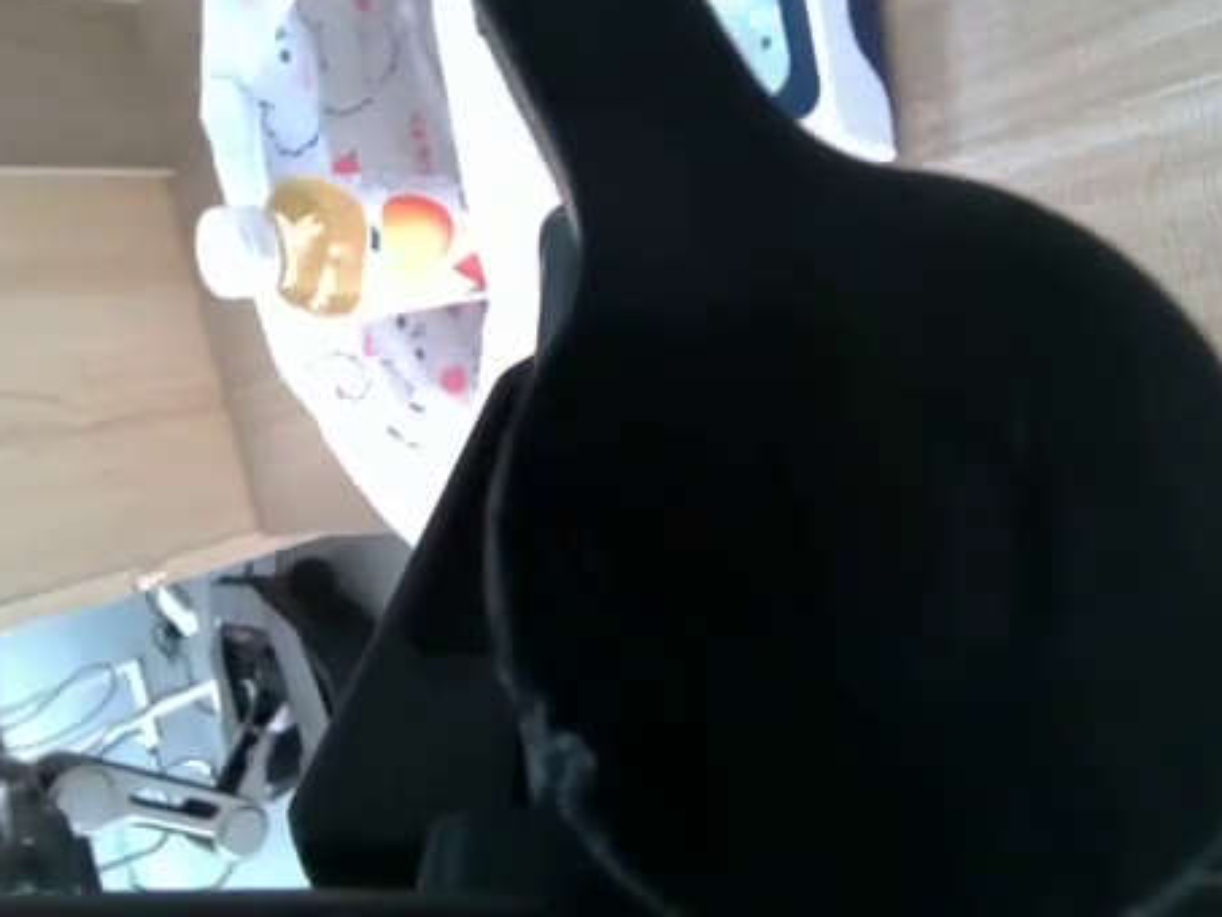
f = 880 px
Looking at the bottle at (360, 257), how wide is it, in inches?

2.4 in or so.

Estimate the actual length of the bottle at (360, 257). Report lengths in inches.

Around 4.7 in, longest side.

